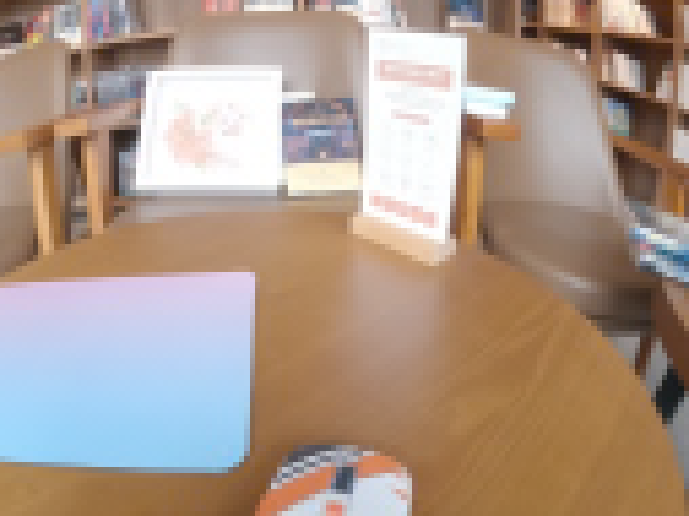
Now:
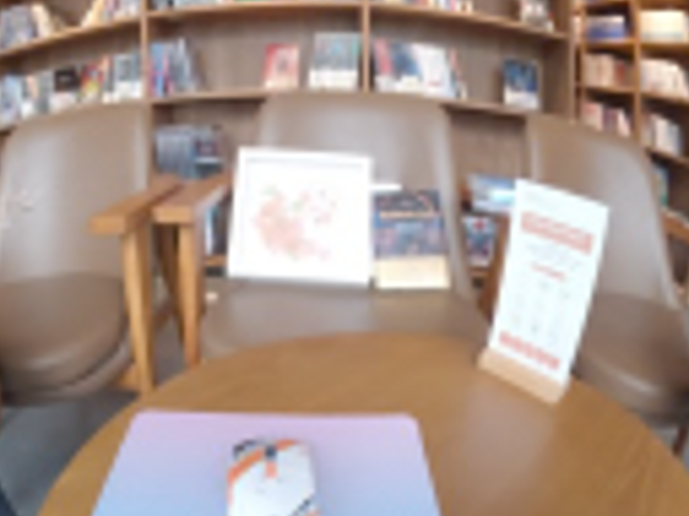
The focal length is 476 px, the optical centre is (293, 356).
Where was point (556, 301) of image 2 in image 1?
[422, 149]
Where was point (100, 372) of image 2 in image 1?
hidden
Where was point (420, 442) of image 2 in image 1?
[253, 293]
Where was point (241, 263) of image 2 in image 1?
[149, 177]
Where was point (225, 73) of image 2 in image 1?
[164, 15]
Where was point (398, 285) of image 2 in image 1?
[308, 188]
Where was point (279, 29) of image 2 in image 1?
out of view
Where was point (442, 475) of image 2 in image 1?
[271, 323]
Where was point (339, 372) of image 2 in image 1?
[193, 241]
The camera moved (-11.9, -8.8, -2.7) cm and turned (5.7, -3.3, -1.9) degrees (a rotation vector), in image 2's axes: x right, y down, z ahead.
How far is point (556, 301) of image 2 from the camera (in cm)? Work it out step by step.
Same point in image 1: (422, 149)
Lens distortion: too large to triangulate
Depth ≈ 42.5 cm
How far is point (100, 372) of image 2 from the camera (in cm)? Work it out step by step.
Same point in image 1: hidden, so can't triangulate
Depth ≈ 80.4 cm
